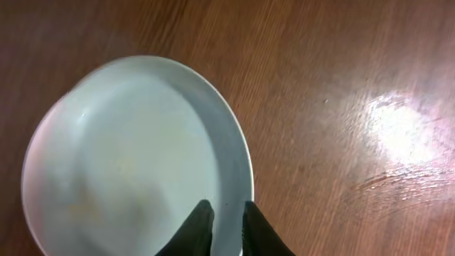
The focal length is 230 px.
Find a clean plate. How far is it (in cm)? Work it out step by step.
Position in the image: (128, 163)
Edges: (25, 156), (249, 156)
Apparent size = 249 − 25 = 224 px
Actual size ≈ 20.0 cm
Depth = focal length × actual size ÷ apparent size = 230 × 20.0 ÷ 224 = 20.5 cm
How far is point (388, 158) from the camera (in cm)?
20.6
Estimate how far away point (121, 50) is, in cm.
23.3
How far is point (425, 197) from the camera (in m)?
0.200
